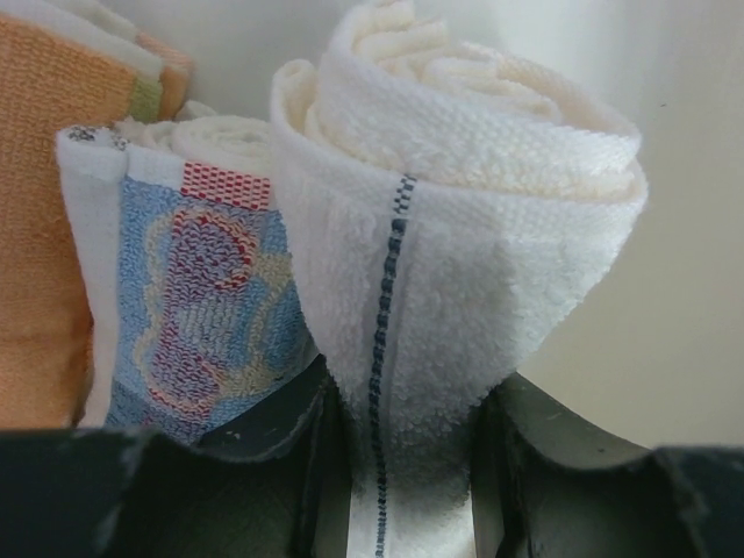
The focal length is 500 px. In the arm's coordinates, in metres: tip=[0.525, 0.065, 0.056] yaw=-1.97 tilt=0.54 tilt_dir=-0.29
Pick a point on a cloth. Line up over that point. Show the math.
Cloth: at (8, 81)
Where the gripper would land: (412, 344)
Error right in the picture ≈ -0.076 m
Error up in the picture ≈ 0.071 m
Picture right, in the arm's axes = (cos(yaw), sin(yaw)) = (cos(-1.97), sin(-1.97)) = (-0.389, -0.921)
Picture up, in the arm's axes = (-sin(yaw), cos(yaw)) = (0.921, -0.389)
Move = error right * picture right + error up * picture up = -0.076 * (-0.389, -0.921) + 0.071 * (0.921, -0.389) = (0.095, 0.042) m
New position = tip + move = (0.525, 0.065) + (0.095, 0.042) = (0.620, 0.107) m
Distance to move = sqrt(0.095^2 + 0.042^2) = 0.104 m
Already lined up (within 0.02 m)? 0.104 >= 0.02, so no
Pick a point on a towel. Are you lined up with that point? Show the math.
Towel: at (460, 186)
Where the gripper would land: (412, 344)
Error right in the picture ≈ 0.011 m
Error up in the picture ≈ 0.054 m
Picture right, in the arm's axes = (cos(yaw), sin(yaw)) = (cos(-1.97), sin(-1.97)) = (-0.389, -0.921)
Picture up, in the arm's axes = (-sin(yaw), cos(yaw)) = (0.921, -0.389)
Move = error right * picture right + error up * picture up = 0.011 * (-0.389, -0.921) + 0.054 * (0.921, -0.389) = (0.045, -0.031) m
New position = tip + move = (0.525, 0.065) + (0.045, -0.031) = (0.570, 0.034) m
Distance to move = sqrt(0.045^2 + (-0.031)^2) = 0.055 m
Lined up (within 0.02 m)? 0.055 >= 0.02, so no
